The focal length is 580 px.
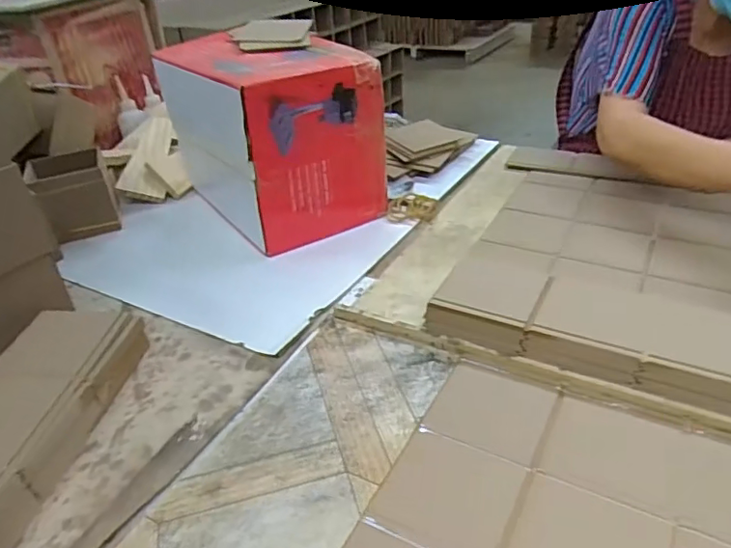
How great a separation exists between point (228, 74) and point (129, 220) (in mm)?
373

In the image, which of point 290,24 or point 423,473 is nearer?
point 423,473

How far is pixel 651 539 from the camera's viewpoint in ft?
1.434

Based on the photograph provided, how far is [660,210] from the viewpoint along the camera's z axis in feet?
2.801

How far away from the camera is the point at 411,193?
0.953 metres

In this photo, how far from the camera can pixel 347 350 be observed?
0.654 metres

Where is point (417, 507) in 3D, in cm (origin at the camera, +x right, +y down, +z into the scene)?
(4.3, 19.3, 47.5)

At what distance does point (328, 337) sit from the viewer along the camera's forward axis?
67.6 cm

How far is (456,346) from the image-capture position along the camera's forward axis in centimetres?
63.4

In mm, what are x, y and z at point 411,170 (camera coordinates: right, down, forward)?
(80, -180, 1000)

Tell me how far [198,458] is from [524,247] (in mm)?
497

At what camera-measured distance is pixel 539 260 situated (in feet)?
2.485

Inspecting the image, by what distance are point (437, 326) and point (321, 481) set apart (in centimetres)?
22.0

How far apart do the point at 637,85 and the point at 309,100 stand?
1.597 feet

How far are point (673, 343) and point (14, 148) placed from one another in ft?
3.085

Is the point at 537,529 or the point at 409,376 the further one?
the point at 409,376

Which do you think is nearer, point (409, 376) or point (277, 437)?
point (277, 437)

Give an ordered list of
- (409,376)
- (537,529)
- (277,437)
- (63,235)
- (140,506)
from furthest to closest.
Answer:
(63,235)
(409,376)
(277,437)
(140,506)
(537,529)

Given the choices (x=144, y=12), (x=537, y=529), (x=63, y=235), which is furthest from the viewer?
(x=144, y=12)

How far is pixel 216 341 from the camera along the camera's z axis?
2.262 feet

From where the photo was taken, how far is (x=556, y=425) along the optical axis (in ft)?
1.739

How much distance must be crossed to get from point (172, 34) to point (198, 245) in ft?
4.435

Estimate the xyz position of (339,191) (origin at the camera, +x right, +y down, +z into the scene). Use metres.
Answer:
(-0.039, -0.123, 0.860)
